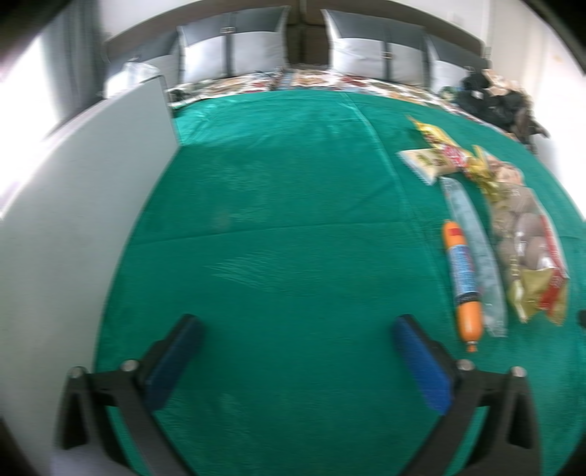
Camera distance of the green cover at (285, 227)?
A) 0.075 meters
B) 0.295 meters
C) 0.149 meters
C)
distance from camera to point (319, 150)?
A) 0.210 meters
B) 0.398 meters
A)
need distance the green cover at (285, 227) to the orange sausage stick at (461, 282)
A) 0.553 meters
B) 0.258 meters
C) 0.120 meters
C)
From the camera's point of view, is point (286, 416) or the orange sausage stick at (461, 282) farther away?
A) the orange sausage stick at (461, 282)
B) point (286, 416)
A)
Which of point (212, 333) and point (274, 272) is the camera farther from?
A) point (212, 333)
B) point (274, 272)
B)
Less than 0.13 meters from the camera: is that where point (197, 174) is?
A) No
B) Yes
A)
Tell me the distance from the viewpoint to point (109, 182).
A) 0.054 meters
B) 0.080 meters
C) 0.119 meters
C)
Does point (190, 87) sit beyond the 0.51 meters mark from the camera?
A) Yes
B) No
A)
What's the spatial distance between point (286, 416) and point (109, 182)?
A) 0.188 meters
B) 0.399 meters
A)
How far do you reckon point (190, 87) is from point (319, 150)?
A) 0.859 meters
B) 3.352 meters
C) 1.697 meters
A)
